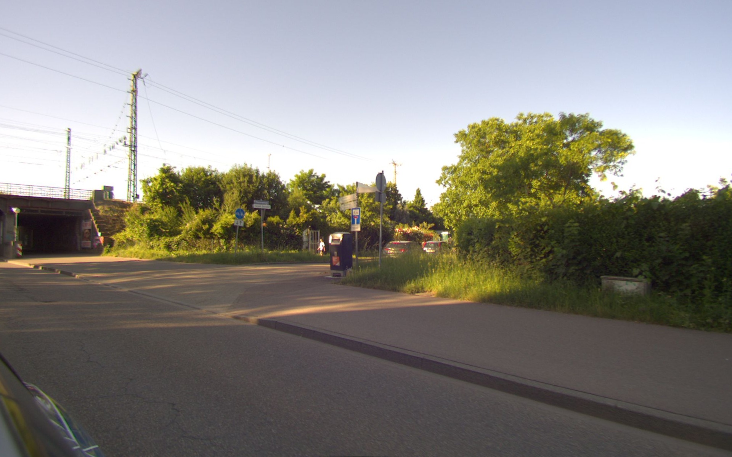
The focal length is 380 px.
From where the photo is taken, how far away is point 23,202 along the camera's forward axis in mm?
37379

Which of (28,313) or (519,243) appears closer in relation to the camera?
(28,313)

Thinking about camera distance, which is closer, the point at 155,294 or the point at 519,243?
the point at 519,243

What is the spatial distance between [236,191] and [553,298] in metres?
39.6

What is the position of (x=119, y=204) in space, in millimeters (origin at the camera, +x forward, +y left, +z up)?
(42733, 27053, 2512)

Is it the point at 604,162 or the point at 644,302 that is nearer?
the point at 644,302

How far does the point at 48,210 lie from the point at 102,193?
612 centimetres

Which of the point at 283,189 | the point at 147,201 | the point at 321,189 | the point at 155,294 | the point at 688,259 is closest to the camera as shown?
the point at 688,259

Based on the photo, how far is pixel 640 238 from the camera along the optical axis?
741 centimetres

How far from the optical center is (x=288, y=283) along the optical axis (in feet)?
42.1

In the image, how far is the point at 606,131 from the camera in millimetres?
10098

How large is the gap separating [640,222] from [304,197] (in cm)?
5145

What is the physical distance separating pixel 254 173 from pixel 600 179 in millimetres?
39015

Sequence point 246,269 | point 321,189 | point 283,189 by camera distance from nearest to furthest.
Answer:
point 246,269
point 283,189
point 321,189

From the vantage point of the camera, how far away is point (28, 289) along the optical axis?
12.5m

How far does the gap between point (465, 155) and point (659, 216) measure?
1305 inches

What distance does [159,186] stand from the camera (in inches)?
1629

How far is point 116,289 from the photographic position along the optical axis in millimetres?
12807

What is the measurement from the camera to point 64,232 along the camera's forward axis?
153 ft

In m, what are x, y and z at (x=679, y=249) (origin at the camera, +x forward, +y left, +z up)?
(6.74, -5.66, -0.39)

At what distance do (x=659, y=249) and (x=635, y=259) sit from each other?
1.35ft

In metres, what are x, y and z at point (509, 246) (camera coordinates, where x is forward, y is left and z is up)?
(10.32, -4.06, -0.52)

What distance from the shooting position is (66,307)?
8.89 meters
